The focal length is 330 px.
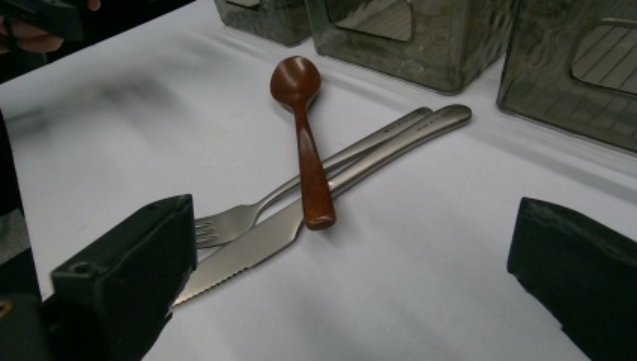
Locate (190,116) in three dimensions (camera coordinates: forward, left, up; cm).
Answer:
(28.2, 11.1, 5.5)

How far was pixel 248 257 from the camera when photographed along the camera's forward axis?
169 millimetres

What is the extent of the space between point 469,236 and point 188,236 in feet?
0.41

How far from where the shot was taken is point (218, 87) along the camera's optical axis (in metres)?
0.31

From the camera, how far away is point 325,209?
160 millimetres

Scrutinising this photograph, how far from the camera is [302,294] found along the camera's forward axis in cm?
15.1

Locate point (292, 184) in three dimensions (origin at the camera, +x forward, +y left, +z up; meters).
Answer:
(0.195, 0.015, -0.002)

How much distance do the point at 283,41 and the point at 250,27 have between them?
64 millimetres

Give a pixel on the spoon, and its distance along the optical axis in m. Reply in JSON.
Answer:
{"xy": [304, 128], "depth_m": 0.214}

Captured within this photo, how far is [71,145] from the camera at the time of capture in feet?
0.96

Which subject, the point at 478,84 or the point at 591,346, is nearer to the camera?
the point at 591,346

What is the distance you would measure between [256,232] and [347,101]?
0.12 m

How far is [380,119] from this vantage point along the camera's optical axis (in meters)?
0.22

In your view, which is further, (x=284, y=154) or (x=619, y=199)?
(x=284, y=154)

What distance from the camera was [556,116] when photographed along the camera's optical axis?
18.2 cm

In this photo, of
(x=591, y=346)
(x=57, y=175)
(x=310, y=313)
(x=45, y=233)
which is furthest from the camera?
(x=57, y=175)

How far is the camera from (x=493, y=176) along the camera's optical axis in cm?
17.3

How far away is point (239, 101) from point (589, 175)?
0.24 meters
